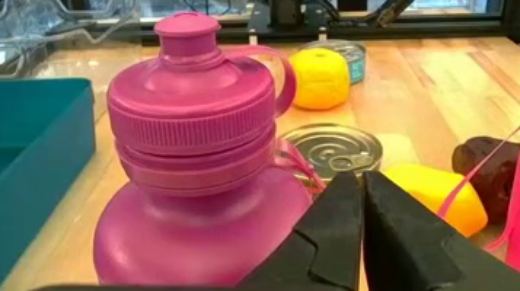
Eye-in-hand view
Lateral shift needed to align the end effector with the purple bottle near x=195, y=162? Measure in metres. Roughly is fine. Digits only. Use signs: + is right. -0.04
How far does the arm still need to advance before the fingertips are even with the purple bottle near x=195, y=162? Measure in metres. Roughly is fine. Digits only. 0.01
